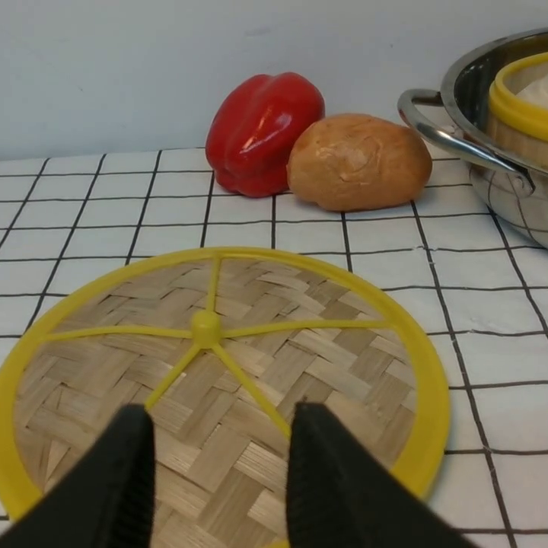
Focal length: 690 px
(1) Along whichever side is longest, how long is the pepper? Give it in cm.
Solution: Estimated 9.1 cm.
